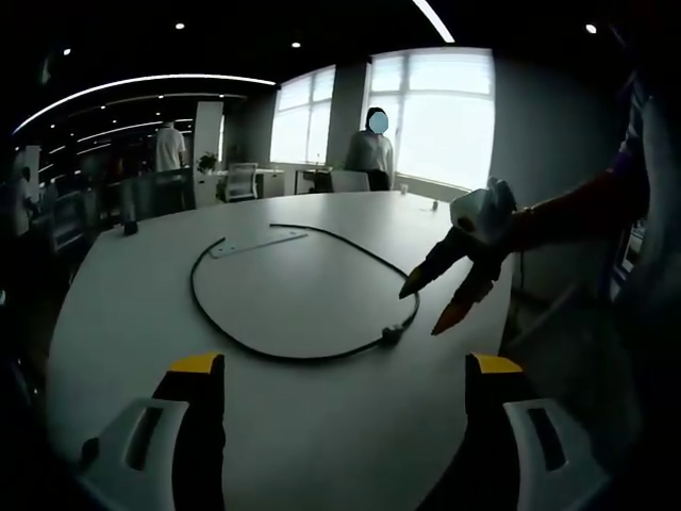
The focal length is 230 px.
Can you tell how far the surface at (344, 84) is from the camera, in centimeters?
Approx. 288.1 centimeters.
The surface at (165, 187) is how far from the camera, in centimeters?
Approx. 83.4 centimeters.
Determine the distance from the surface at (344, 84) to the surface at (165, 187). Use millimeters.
Approx. 3321 millimeters.
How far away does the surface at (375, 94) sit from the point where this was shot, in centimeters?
Approx. 256.5 centimeters.
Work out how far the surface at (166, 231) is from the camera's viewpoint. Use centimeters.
Approx. 60.4 centimeters.
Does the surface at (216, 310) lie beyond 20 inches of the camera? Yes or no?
No.
